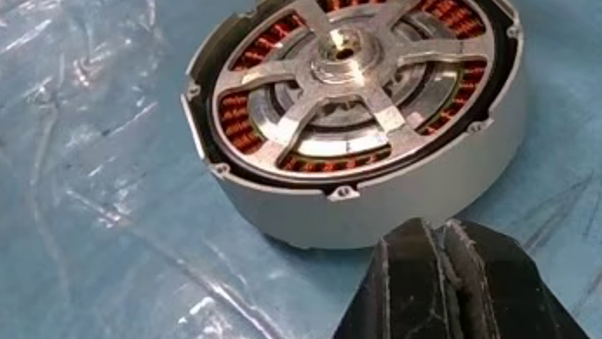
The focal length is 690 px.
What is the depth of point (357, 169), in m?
0.164
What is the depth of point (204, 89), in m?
0.195
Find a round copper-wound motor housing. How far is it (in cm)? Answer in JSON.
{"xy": [355, 106], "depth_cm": 17.6}
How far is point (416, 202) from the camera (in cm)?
16.5
